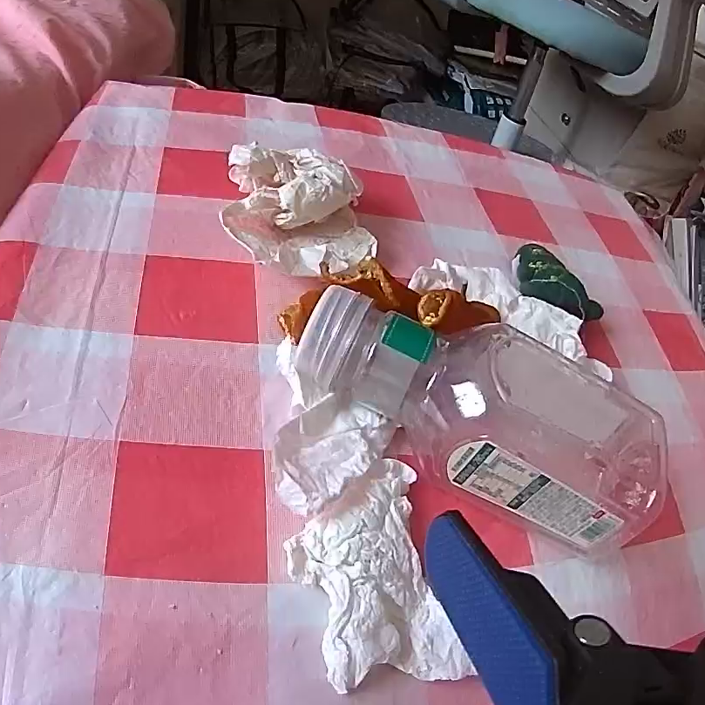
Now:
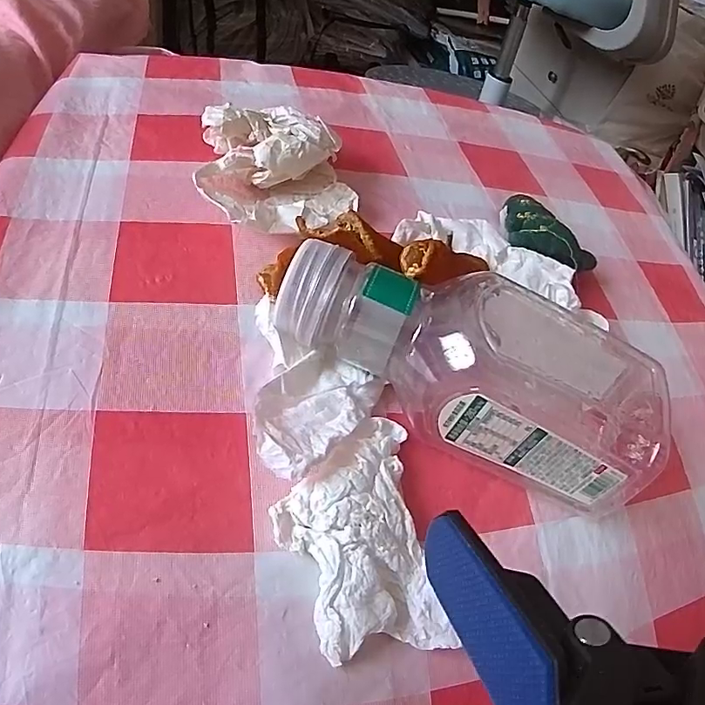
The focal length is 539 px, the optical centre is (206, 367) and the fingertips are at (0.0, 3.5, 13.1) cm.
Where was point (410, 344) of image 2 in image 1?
[424, 391]
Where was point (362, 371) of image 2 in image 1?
[376, 414]
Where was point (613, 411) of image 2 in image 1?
[613, 459]
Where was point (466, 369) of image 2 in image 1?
[476, 416]
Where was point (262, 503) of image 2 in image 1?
[277, 537]
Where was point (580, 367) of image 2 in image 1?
[584, 416]
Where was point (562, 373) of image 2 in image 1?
[566, 422]
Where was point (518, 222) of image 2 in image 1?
[529, 272]
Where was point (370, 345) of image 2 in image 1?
[385, 389]
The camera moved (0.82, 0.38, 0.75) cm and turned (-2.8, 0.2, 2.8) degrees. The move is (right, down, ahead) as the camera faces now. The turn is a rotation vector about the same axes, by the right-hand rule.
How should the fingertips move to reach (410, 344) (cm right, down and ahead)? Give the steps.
Match in image 1: (424, 391)
Lens distortion: too large to triangulate
Estimated depth ≈ 17.4 cm
Right of the camera ≈ 6.9 cm
Down from the camera ≈ -0.8 cm
From the fingertips = (right, down, depth) − fingertips = (6.9, -0.8, 17.4) − (0.0, 3.5, 13.1) = (6.9, -4.3, 4.3) cm
Between the fingers? no
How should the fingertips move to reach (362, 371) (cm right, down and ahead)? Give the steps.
Match in image 1: (376, 414)
Lens distortion: too large to triangulate
Estimated depth ≈ 20.0 cm
Right of the camera ≈ 6.0 cm
Down from the camera ≈ 0.2 cm
From the fingertips = (right, down, depth) − fingertips = (6.0, 0.2, 20.0) − (0.0, 3.5, 13.1) = (6.0, -3.3, 6.9) cm
Between the fingers? no
